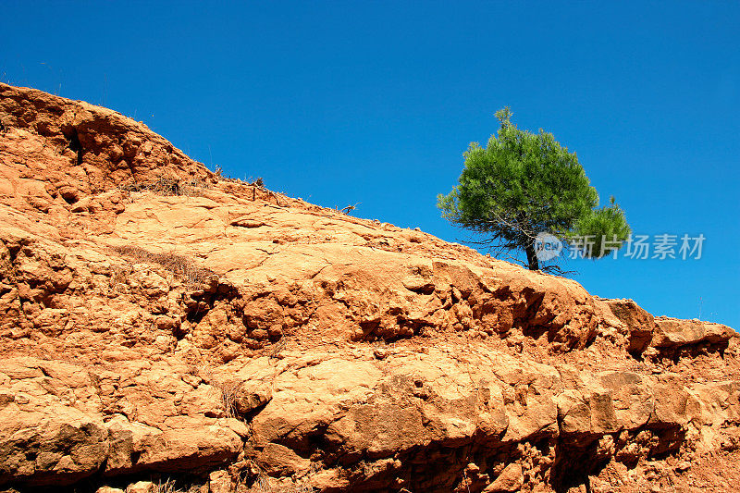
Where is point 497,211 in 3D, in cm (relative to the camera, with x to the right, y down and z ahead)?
(433, -120, 1802)

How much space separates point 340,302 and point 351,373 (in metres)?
1.10

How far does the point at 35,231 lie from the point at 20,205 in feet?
3.19

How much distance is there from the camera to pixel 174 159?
8656 mm

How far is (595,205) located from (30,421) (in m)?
17.5

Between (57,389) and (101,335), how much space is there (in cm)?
87

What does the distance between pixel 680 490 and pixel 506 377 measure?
4.06 m

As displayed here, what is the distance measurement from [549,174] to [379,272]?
12.8 m

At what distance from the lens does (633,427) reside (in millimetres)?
7785

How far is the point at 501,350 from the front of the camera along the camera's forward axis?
744cm

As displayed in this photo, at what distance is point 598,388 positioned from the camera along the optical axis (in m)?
7.45

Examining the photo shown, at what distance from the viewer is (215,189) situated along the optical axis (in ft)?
28.8

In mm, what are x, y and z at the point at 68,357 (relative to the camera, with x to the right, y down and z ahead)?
(-2869, 1058, 5039)

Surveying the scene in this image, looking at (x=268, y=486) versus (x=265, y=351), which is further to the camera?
(x=265, y=351)

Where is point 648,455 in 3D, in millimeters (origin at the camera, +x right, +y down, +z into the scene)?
(4367, 3274, 8281)

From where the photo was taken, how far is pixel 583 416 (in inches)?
279

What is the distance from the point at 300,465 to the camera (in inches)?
204

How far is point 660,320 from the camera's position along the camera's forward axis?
10.2m

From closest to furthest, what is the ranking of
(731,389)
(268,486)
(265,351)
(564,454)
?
1. (268,486)
2. (265,351)
3. (564,454)
4. (731,389)

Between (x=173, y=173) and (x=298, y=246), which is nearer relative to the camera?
(x=298, y=246)

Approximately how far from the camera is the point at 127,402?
486 centimetres

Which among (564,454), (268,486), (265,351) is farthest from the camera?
(564,454)
